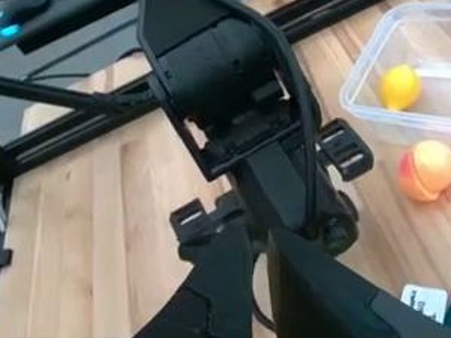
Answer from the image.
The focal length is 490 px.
Width of the peach please.
Answer:
5.7 cm
Compare the depth of the peach and the yellow lemon. Which is farther?
Answer:
The yellow lemon
The peach at (427, 162) from the white card at (427, 294), distance?
Answer:
11.9 cm
How far away does the white card sit from the point where this was shot?
Answer:
41.2 cm
